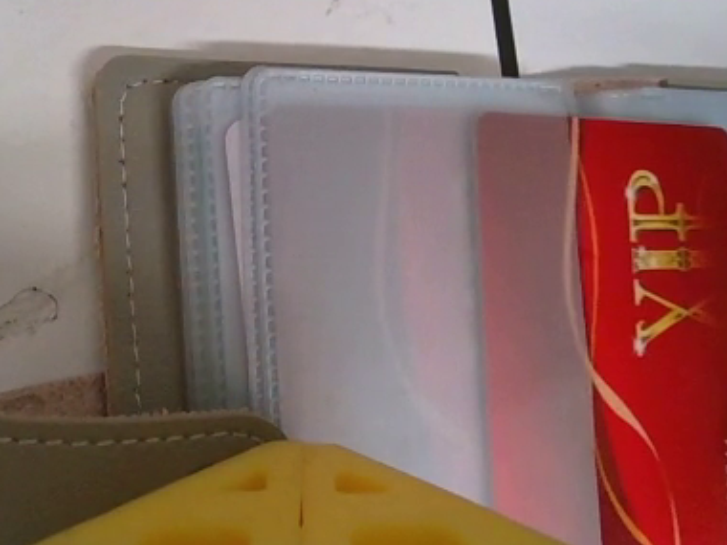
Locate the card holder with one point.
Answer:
(132, 239)

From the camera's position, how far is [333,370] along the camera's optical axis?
10.2 centimetres

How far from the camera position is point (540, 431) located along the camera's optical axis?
11.6 centimetres

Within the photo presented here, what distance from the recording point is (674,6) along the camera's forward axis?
15.5 cm

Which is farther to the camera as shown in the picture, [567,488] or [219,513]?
[567,488]

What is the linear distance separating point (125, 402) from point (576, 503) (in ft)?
0.224

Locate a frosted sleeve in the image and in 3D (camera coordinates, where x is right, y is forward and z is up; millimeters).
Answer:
(372, 280), at (1, 105, -1)

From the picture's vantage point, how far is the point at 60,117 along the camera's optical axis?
0.096 meters

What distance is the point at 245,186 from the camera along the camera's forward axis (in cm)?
9.8

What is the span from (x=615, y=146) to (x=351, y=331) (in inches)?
2.15

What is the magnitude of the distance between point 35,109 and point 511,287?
0.072 meters

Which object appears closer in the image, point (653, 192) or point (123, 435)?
point (123, 435)

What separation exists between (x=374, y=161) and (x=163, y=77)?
0.031 metres

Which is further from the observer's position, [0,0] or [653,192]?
[653,192]

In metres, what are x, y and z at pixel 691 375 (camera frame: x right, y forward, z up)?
(0.053, 0.131, -0.017)

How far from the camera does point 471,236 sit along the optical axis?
0.368 feet

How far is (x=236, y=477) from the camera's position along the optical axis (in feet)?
0.272

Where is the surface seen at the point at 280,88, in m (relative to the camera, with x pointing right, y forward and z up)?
(-0.011, 0.100, 0.025)

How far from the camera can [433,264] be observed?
0.109 m
